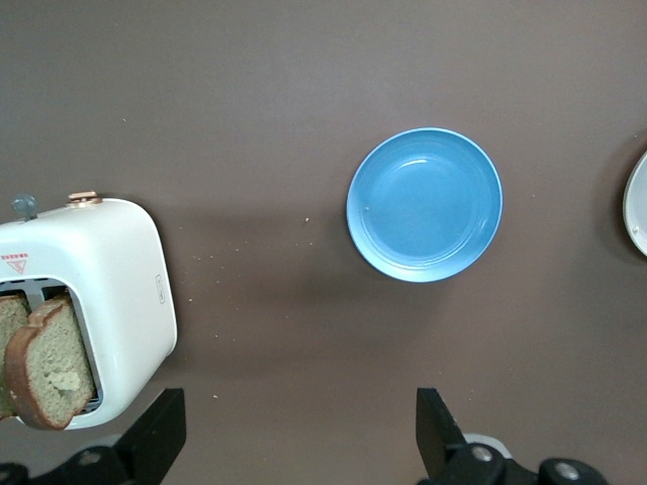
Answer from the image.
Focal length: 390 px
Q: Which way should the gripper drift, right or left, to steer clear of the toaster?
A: right
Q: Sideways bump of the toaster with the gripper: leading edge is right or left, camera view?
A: left
